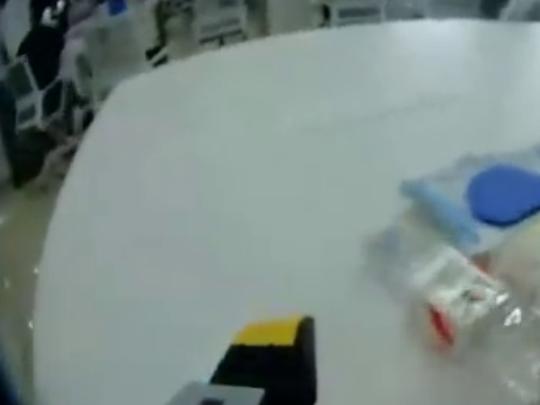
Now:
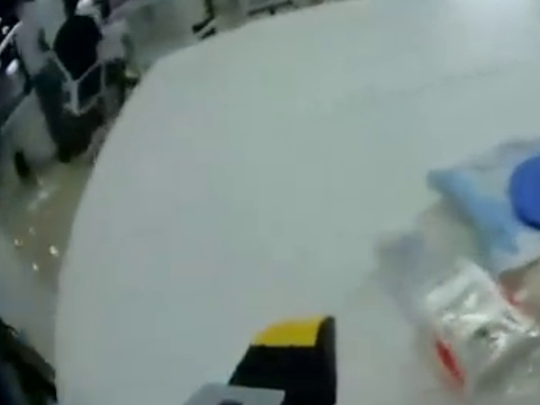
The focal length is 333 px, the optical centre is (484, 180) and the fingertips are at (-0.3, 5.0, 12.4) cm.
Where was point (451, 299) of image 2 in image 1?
[436, 274]
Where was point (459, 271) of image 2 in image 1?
[437, 253]
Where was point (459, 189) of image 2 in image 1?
[428, 195]
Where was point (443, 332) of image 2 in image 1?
[434, 299]
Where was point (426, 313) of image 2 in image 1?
[415, 288]
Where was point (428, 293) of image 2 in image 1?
[414, 272]
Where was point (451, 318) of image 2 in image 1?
[439, 287]
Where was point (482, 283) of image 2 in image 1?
[459, 261]
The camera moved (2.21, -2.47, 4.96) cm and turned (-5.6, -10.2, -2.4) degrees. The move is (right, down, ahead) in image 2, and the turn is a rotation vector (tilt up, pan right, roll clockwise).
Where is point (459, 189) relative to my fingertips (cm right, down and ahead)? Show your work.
Same point in image 1: (428, 195)
Lens distortion: small
Corrected for the turn = (428, 195) rotated by (5.6, 10.2, 2.4) degrees = (488, 161)
Parallax in x = 488 - 459 = 29 px
Pixels from centre = 488 - 484 = 4 px
Depth = (focal length * move right - pixels from centre * move ahead) / parallax = (333 * 2.21 - 4 * 4.96) / 29 = (735.93 - 19.84) / 29 = 716.09 / 29 = 24.7 cm
Right of the camera = (x - centre x) * depth / focal length = (459 - 484) * 24.7 / 333 = -1.9 cm
Down from the camera = (y - centre y) * depth / focal length = (189 - 180) * 24.7 / 333 = 0.7 cm
Offset = (right, down, depth) - fingertips = (-1.9, 0.7, 24.7) - (-0.3, 5.0, 12.4) = (-1.6, -4.3, 12.3) cm
Is that point where the fingertips would close? no
